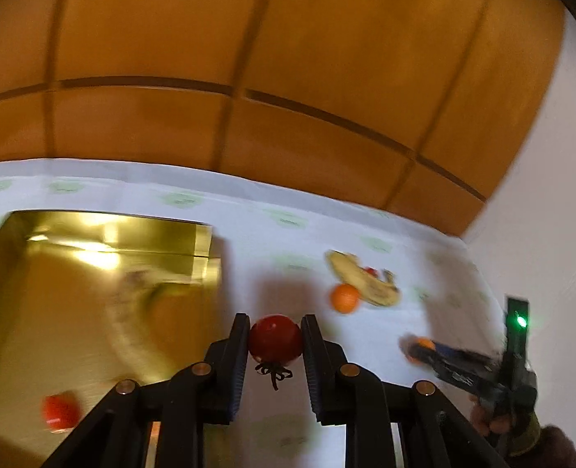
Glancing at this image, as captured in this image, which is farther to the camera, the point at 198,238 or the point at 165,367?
the point at 198,238

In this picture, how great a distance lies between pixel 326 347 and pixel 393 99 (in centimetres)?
47.3

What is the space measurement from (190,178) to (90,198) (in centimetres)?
17.4

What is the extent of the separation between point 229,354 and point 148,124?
437mm

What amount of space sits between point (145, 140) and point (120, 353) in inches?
14.94

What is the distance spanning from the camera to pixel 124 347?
151 mm

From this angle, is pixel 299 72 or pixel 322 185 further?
pixel 322 185

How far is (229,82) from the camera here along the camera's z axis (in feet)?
1.164

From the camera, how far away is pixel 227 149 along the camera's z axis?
43.6 centimetres

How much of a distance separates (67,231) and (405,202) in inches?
25.91

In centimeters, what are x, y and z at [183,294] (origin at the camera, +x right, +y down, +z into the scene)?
(-10.8, 6.2, 24.0)

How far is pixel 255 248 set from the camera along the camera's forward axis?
335mm

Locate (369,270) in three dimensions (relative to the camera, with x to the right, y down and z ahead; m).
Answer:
(0.120, 0.052, 0.355)

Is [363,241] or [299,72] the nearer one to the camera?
[299,72]

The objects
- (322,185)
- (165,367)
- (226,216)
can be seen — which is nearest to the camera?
(165,367)

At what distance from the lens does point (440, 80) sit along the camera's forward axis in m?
0.372

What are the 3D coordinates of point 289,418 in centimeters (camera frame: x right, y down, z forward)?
(0.3, 16.4, 18.3)

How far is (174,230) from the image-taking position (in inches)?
9.87

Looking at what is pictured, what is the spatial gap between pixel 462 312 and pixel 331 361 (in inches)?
18.74

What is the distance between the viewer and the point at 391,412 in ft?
0.203

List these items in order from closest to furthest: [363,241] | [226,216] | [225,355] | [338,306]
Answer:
[225,355] < [338,306] < [226,216] < [363,241]

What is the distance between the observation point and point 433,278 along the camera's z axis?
1.469 feet

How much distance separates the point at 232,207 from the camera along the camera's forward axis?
0.383m
